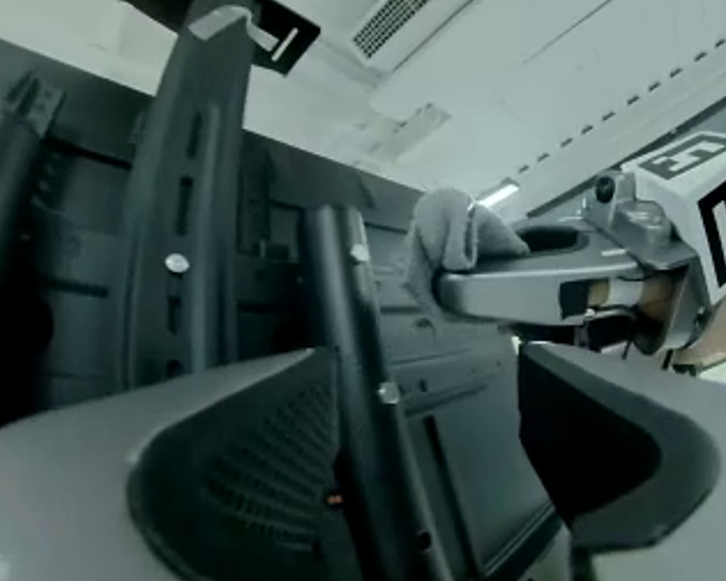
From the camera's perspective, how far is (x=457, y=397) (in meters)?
0.342

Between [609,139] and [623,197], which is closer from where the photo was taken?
[623,197]

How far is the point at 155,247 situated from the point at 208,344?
0.066 meters

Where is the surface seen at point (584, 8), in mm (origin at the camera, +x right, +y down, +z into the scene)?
(988, -1243, 1018)

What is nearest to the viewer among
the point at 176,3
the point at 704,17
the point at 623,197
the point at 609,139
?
the point at 623,197

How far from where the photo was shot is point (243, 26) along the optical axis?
0.296 m

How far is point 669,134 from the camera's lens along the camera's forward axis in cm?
234.5

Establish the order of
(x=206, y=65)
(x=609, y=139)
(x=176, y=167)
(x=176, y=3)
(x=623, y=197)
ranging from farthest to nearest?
(x=609, y=139)
(x=176, y=3)
(x=206, y=65)
(x=176, y=167)
(x=623, y=197)

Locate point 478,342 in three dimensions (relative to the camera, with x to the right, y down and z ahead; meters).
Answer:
(0.126, 0.062, 0.386)

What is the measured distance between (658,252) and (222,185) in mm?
277

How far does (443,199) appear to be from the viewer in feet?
0.562

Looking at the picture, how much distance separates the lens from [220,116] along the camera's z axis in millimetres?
257

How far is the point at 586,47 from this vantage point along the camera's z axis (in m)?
1.586

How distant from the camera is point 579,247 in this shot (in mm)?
171

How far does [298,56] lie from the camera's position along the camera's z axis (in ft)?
1.413

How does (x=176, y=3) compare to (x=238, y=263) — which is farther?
(x=176, y=3)

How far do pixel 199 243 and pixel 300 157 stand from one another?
284 millimetres

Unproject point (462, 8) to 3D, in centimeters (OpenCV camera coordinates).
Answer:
(37.3, -113.7, 106.6)

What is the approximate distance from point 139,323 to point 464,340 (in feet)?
0.965

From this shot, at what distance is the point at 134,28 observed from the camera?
3.912 feet

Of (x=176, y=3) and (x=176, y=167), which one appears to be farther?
(x=176, y=3)

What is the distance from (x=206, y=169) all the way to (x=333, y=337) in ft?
0.487

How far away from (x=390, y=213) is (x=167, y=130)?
35.9 cm
